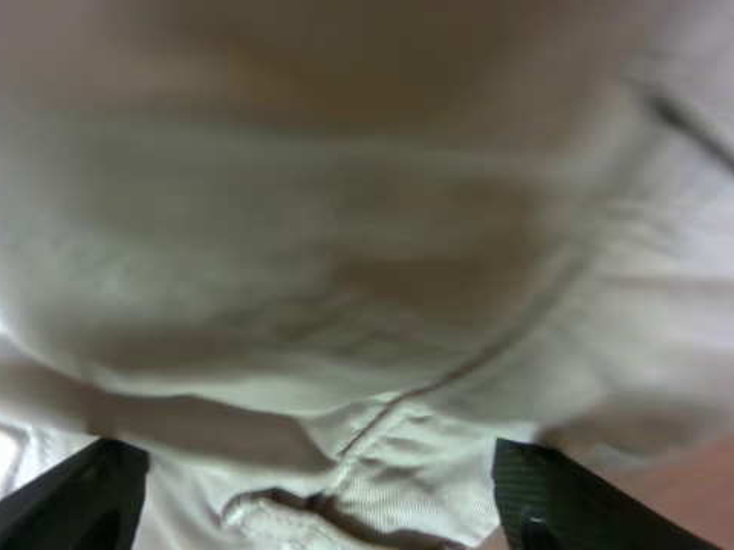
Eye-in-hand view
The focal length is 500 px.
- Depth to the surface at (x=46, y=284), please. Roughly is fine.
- About 9 centimetres.
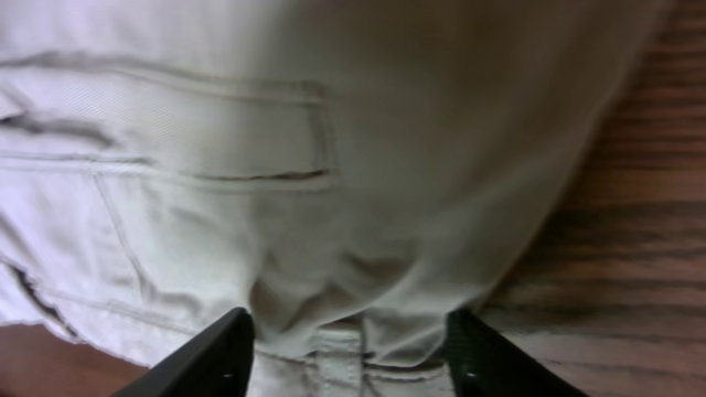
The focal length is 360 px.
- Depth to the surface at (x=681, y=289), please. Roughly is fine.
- About 8 centimetres.
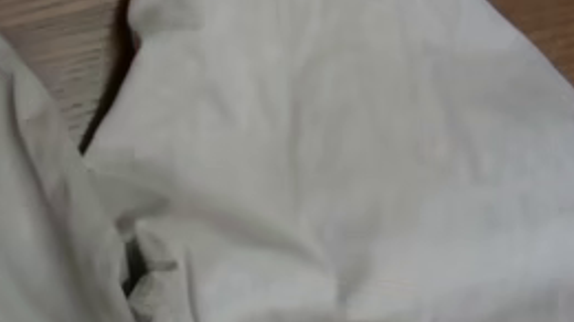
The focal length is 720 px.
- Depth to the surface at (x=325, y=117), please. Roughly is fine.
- About 34 centimetres.
